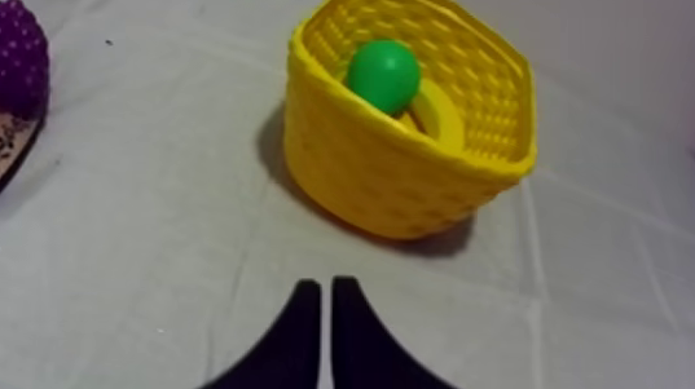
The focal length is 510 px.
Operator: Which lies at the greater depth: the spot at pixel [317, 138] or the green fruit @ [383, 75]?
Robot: green fruit @ [383, 75]
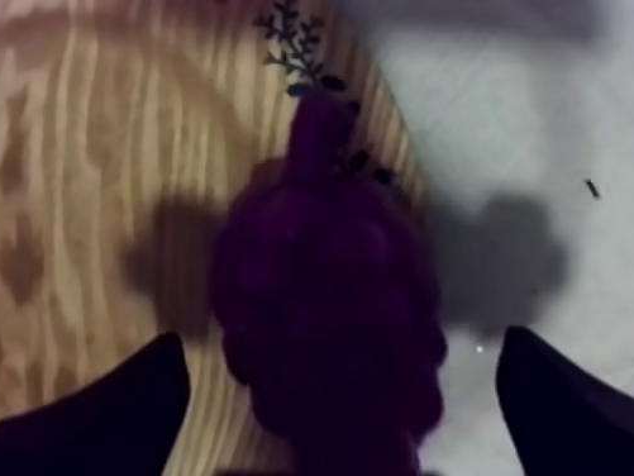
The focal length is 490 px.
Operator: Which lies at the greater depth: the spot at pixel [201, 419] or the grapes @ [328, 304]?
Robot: spot at pixel [201, 419]
